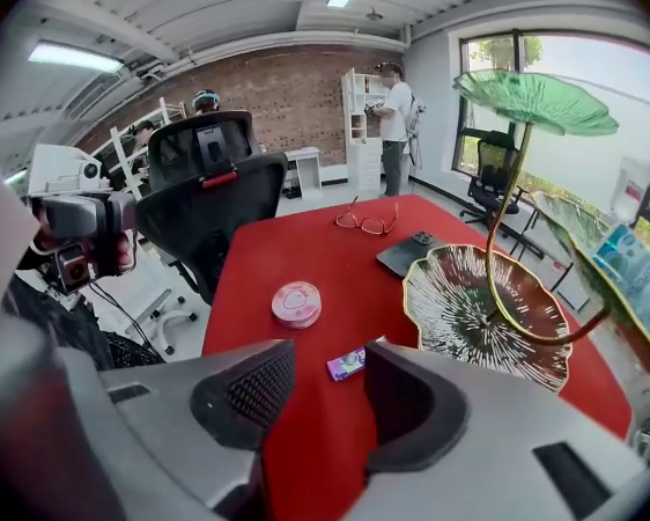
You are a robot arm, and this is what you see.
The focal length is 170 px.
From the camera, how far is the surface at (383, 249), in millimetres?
345 millimetres.
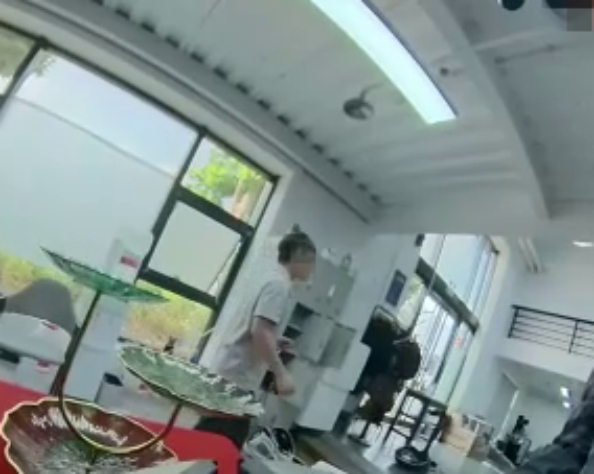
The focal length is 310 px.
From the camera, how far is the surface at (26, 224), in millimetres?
2108 millimetres.
